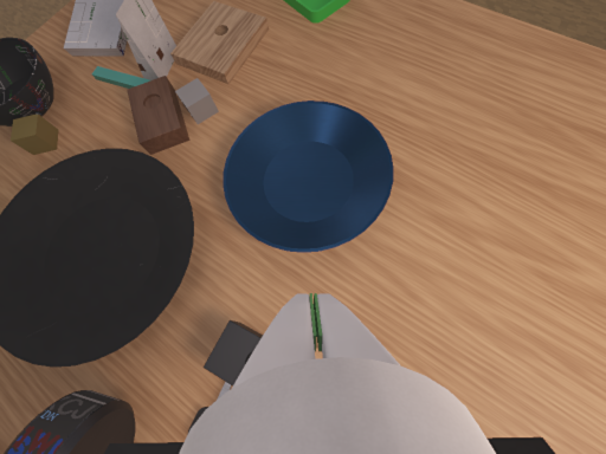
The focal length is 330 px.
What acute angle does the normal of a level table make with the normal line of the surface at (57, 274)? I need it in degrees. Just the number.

0

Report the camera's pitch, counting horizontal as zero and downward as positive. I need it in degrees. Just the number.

69

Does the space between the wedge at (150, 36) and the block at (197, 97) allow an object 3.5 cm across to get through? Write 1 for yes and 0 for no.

1

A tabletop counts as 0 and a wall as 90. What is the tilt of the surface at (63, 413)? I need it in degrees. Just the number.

57

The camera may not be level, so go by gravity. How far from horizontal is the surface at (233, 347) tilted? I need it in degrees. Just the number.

0

